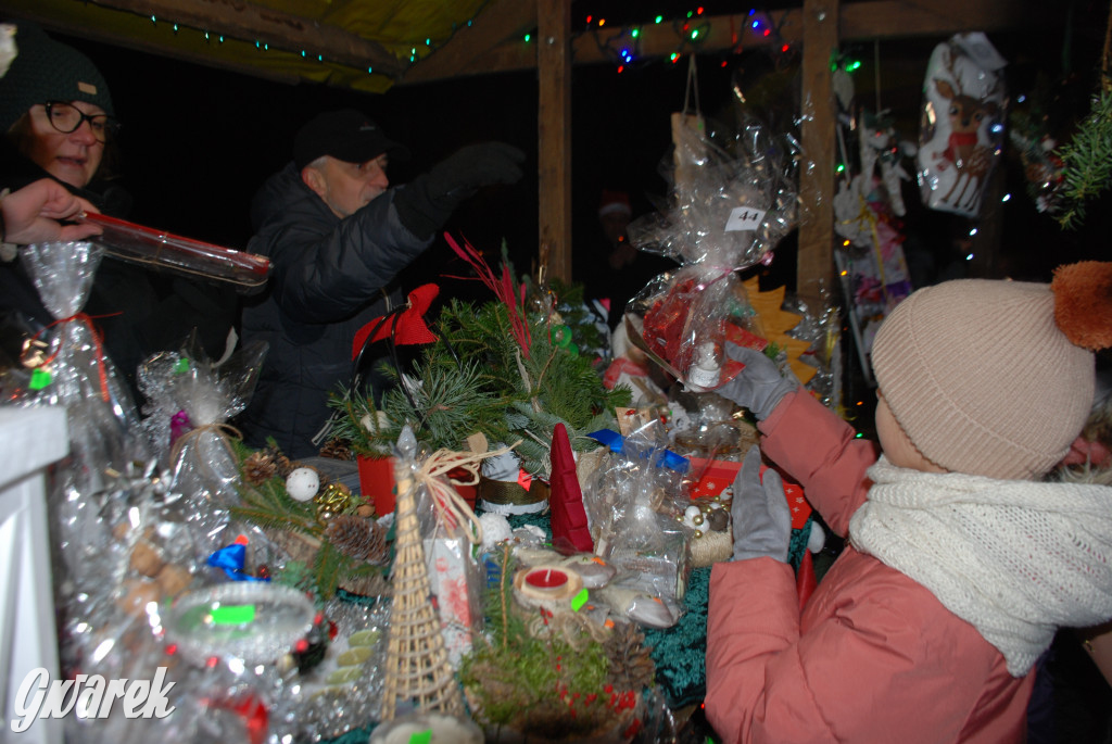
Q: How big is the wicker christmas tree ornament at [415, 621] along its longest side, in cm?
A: Maybe 24.7 centimeters.
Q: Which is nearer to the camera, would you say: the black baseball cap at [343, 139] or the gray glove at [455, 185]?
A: The gray glove is closest.
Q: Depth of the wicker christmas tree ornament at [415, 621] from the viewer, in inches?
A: The wicker christmas tree ornament at [415, 621] sits about 28.6 inches away.
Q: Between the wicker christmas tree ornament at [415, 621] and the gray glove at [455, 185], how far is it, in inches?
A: approx 31.5 inches
